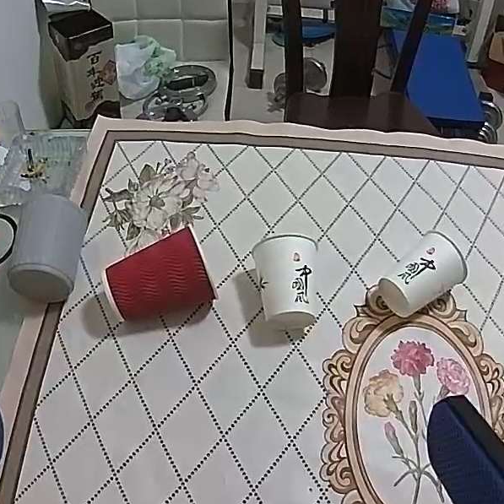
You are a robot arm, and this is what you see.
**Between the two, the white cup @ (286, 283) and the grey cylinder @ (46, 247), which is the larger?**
The bigger one is the grey cylinder.

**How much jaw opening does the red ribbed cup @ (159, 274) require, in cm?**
10.2 centimeters or so.

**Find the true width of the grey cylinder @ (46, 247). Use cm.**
I'd estimate 7.7 centimeters.

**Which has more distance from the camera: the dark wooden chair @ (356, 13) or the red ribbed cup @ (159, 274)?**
The dark wooden chair is the farther one.

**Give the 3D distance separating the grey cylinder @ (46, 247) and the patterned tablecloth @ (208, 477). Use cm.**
Around 30.1 centimeters, point to point.

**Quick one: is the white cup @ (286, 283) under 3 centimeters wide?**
No.

